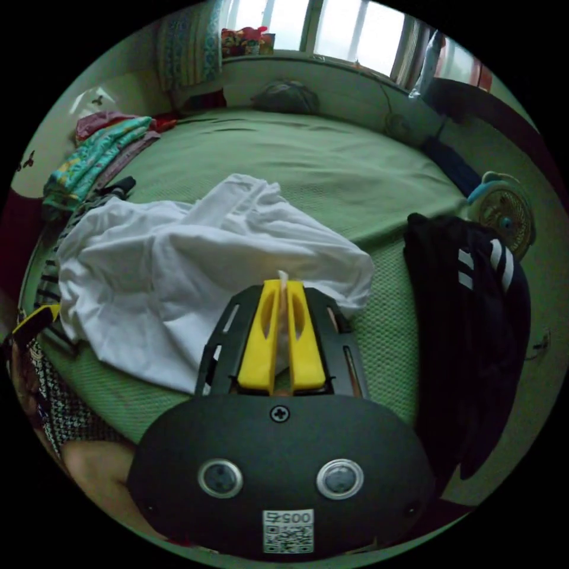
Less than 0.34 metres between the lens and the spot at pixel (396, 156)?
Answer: No
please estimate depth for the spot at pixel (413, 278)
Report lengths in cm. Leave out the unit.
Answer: 23.2
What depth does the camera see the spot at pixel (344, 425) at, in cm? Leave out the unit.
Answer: 4.2
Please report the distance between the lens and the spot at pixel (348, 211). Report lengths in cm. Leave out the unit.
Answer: 29.6
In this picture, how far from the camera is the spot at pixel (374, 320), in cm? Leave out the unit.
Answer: 21.0
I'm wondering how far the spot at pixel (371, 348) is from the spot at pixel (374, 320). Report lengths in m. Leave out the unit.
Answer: 0.039
